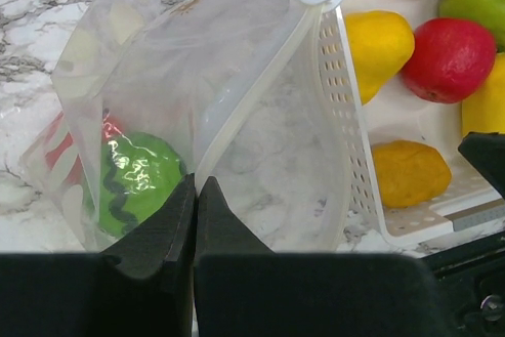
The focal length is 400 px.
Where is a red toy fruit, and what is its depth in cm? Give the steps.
Location: (453, 58)
Edges: (436, 102), (463, 19)
Size in pixels = sqrt((463 - 436)^2 + (102 - 19)^2) = 87 px
Real size ≈ 7.5 cm
Distance from the camera = focal length * real size / size in pixels = 400 * 7.5 / 87 = 34.5 cm
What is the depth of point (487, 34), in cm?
34.6
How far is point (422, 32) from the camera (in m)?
0.362
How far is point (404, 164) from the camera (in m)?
0.360
